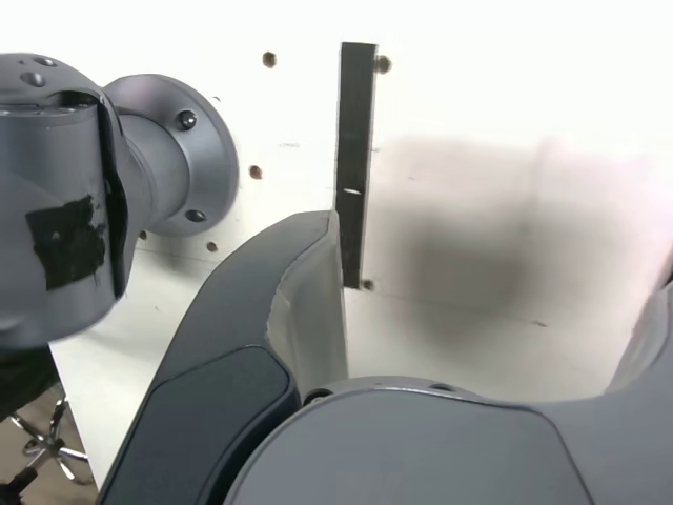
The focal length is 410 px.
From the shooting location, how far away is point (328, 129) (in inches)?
9.37

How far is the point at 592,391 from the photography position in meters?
0.268

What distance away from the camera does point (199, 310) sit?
84 millimetres

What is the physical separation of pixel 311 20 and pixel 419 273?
0.158 m

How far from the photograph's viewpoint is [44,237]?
16.3cm

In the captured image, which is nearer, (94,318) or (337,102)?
(94,318)

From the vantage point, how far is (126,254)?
0.698 ft

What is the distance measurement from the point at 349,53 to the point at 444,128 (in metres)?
0.065

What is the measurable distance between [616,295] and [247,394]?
247 mm

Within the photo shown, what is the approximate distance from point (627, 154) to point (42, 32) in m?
0.347

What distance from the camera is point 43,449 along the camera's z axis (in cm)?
170.7

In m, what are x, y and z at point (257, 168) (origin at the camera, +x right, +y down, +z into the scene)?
(-0.048, -0.053, 0.260)

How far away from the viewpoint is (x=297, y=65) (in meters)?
0.227

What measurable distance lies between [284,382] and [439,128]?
0.190 m

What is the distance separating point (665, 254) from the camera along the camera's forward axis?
220 millimetres

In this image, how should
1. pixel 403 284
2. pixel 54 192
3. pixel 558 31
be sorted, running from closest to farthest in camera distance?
1. pixel 54 192
2. pixel 558 31
3. pixel 403 284

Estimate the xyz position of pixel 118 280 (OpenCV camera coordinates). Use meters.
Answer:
(-0.112, 0.014, 0.212)

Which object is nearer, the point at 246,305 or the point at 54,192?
the point at 246,305

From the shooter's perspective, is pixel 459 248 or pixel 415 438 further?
pixel 459 248

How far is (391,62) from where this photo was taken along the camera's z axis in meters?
0.214

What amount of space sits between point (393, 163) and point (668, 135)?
134mm

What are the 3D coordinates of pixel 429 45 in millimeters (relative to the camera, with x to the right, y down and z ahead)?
(49, -105, 206)

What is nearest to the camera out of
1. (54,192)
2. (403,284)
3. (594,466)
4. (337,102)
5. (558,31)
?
(594,466)
